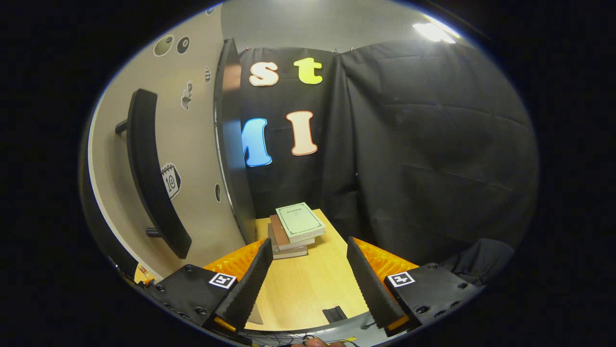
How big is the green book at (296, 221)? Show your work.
Actual size ≈ 15.3 cm
Opposite edges: (283, 226), (317, 216)
Apparent size = √((317 − 283)² + (226 − 216)²) = 35 px
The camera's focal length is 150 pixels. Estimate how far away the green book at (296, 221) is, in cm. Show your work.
Depth = focal length × actual size / apparent size = 150 × 15.3 / 35 = 65.6 cm
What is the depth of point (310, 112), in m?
0.825
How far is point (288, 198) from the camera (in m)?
0.893
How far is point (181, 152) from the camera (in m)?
0.156
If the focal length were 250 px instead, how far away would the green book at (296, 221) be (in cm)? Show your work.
Depth = focal length × actual size / apparent size = 250 × 15.3 / 35 = 109.3 cm
